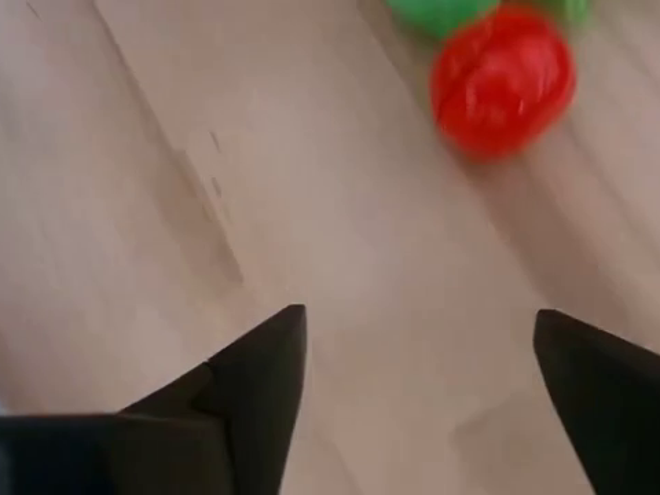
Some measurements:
<question>I'm curious how wide the red toy at [501, 80] is.</question>
<answer>2.1 in</answer>
<question>If I'm looking through this camera, how far away is the red toy at [501, 80]?</question>
<answer>6.1 in</answer>
